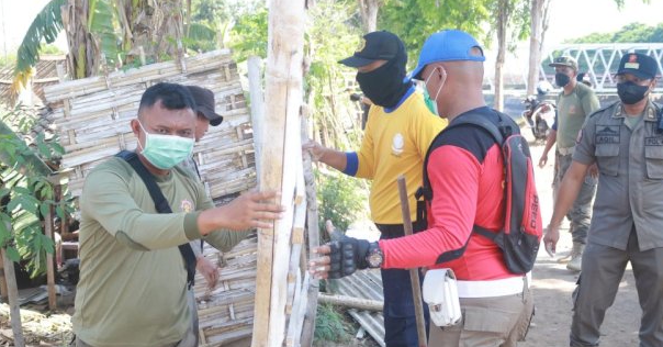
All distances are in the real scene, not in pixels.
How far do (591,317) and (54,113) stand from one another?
3.87m

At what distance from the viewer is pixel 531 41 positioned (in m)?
20.0

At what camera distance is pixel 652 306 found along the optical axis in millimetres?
4617

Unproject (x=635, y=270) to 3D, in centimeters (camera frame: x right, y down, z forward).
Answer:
(207, 66, 473)

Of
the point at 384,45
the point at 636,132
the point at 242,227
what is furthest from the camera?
the point at 636,132

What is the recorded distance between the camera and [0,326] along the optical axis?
654cm

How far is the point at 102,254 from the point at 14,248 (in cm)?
175

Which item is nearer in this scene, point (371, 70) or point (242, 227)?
point (242, 227)

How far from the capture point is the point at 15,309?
4.34 meters

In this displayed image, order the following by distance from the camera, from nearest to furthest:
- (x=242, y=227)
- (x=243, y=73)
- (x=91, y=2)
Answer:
(x=242, y=227)
(x=91, y=2)
(x=243, y=73)

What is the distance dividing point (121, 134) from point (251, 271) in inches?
49.3

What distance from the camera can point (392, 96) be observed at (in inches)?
158

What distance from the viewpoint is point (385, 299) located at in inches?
162

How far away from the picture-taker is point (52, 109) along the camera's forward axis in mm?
4647

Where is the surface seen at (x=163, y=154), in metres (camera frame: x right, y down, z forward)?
(-0.69, -0.08, 2.91)

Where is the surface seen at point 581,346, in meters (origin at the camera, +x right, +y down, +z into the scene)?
(1.77, 1.22, 4.90)

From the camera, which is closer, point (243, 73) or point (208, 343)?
point (208, 343)

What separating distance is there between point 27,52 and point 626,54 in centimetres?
871

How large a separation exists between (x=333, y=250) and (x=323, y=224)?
5.22m

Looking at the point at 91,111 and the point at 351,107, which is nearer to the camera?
the point at 91,111

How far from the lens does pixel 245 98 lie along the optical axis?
5.23 m

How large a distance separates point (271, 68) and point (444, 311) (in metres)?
1.30

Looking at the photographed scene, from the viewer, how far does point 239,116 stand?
4799 millimetres
